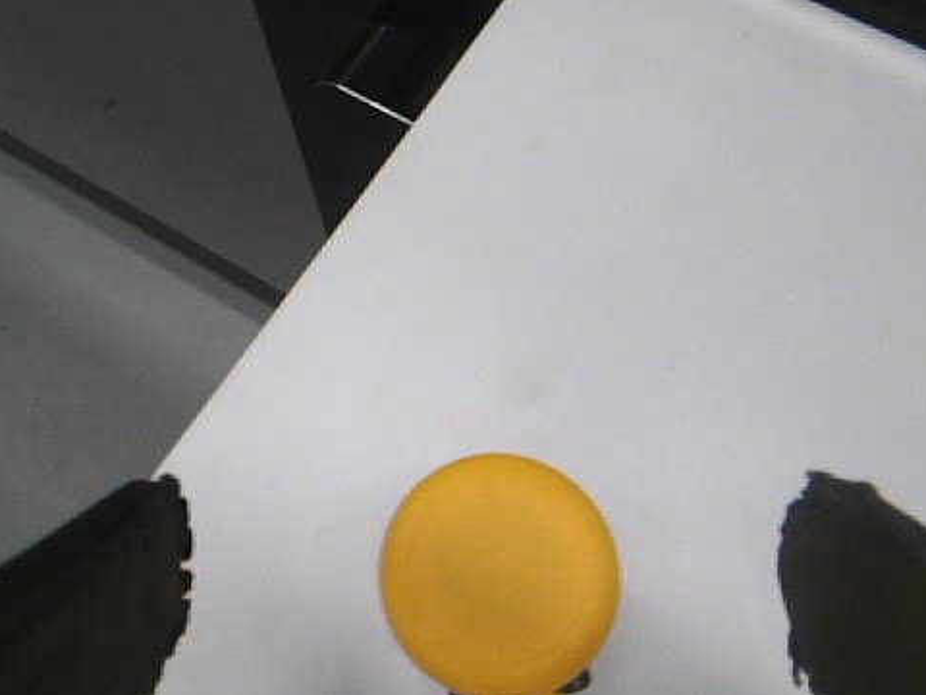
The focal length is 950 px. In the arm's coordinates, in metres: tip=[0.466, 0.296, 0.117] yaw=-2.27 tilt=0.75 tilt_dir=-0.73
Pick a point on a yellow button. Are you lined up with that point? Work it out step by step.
Yellow button: pixel (500, 564)
Going straight down, the gripper lands at: (473, 623)
Error right in the picture ≈ 0.004 m
Error up in the picture ≈ 0.010 m
Picture right, in the arm's axes = (cos(yaw), sin(yaw)) = (cos(-2.27), sin(-2.27)) = (-0.644, -0.765)
Picture up, in the arm's axes = (-sin(yaw), cos(yaw)) = (0.765, -0.644)
Move = error right · picture right + error up · picture up = 0.004 · (-0.644, -0.765) + 0.010 · (0.765, -0.644) = (0.005, -0.010) m
Target = tip + move = (0.466, 0.296) + (0.005, -0.010) = (0.471, 0.286) m
Length of the move = √(0.005² + (-0.010)²) = 0.011 m
Lined up (within 0.02 m)? 0.011 < 0.02, so yes
